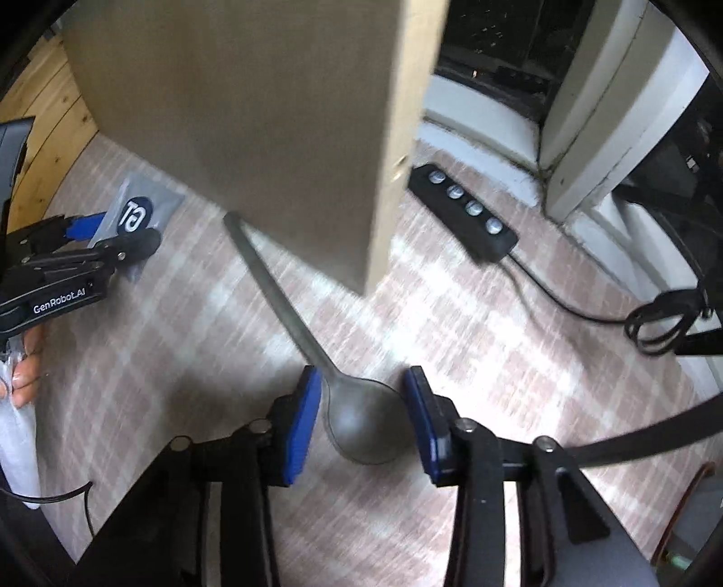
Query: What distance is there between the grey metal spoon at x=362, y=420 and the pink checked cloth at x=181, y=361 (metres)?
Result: I get 0.108 metres.
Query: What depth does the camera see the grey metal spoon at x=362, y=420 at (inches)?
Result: Looks like 4.7 inches.
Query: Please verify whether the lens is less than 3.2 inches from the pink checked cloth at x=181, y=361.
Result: no
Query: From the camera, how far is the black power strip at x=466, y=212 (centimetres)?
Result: It's about 12.7 centimetres away.
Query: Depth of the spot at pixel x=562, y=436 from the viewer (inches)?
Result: The camera is 4.4 inches from the spot at pixel x=562, y=436.
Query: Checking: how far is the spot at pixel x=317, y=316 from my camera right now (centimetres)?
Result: Looks like 13.5 centimetres.
